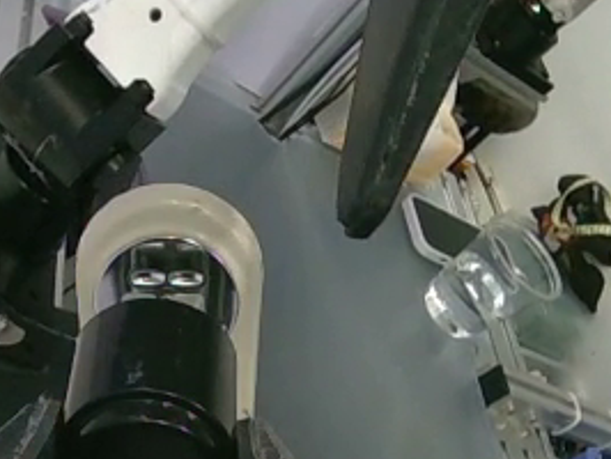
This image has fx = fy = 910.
For this image, determine the depth of the surface at (x=428, y=148). Answer in centimeters.
Answer:
91.9 centimeters
distance camera the surface at (x=593, y=391)
Answer in centimeters.
Answer:
249.6 centimeters
In terms of distance to the camera, which is greater: the surface at (x=334, y=223) or the surface at (x=267, y=324)?
Answer:
the surface at (x=334, y=223)
The surface at (x=449, y=407) and the surface at (x=414, y=232): which of them is farther from the lens?
Answer:
the surface at (x=414, y=232)
